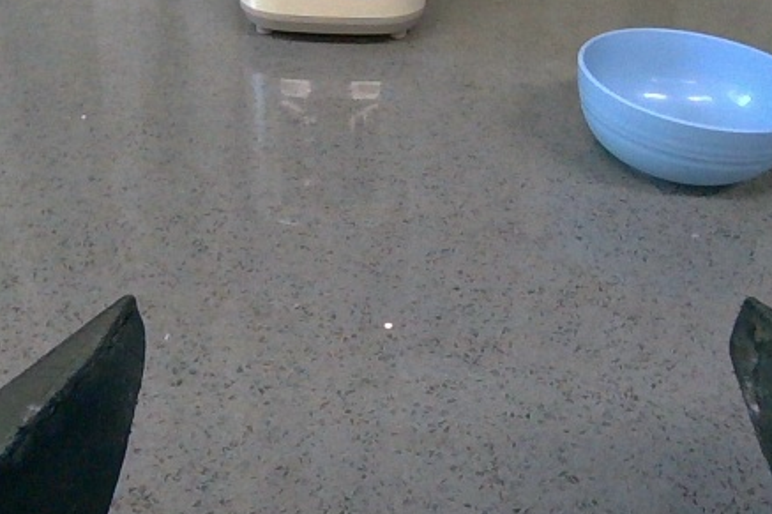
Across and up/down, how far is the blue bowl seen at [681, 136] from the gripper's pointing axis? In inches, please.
Go 6.1 inches to the right and 3.8 inches down.
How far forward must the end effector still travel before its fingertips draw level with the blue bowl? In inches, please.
Around 9.7 inches to go.
